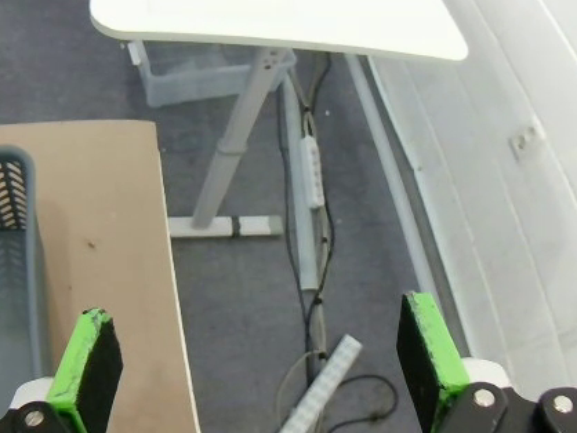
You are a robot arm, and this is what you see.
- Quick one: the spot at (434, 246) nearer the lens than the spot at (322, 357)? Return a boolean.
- False
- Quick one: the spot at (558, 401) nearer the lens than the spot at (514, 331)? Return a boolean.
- True
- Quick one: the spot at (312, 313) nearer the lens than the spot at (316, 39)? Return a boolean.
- False
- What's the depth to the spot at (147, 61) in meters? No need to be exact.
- The camera sees the spot at (147, 61) at a depth of 1.5 metres.
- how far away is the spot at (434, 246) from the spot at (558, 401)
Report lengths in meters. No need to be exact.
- The distance from the spot at (558, 401) to the spot at (434, 246) is 1.6 metres.
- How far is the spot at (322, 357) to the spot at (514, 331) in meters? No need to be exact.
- The spot at (322, 357) and the spot at (514, 331) are 0.6 metres apart.
